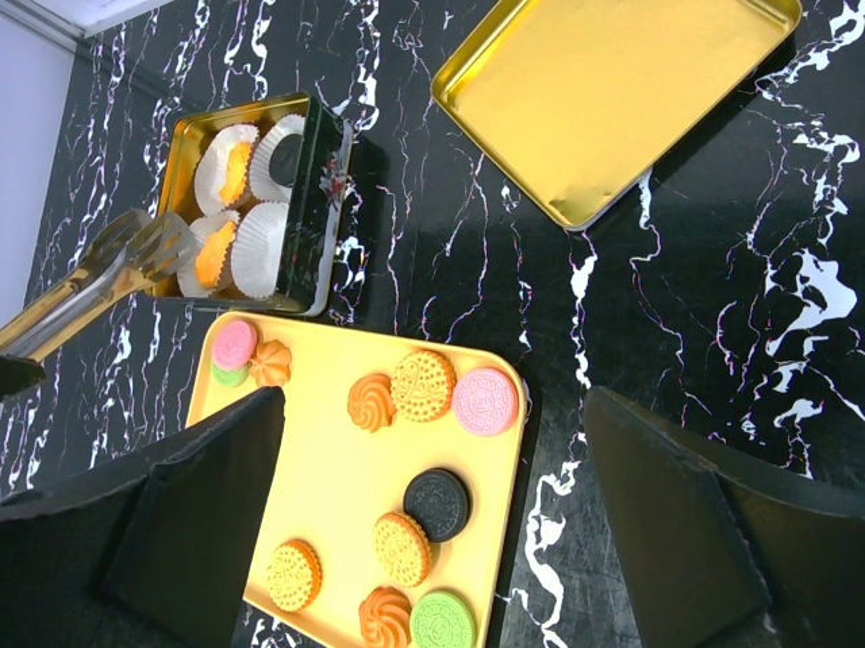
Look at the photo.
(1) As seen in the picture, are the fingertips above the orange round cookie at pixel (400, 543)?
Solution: Yes.
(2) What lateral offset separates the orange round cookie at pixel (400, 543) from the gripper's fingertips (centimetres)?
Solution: I'd say 2.2 centimetres to the left.
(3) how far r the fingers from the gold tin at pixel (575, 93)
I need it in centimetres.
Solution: The fingertips are 28.7 centimetres from the gold tin at pixel (575, 93).
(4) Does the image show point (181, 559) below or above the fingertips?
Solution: In the image, point (181, 559) is below the fingertips.
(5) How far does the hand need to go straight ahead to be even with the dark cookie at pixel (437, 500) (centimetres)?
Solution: 5.4 centimetres ahead.
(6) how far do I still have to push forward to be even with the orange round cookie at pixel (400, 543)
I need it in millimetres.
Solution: The orange round cookie at pixel (400, 543) is 32 millimetres ahead.
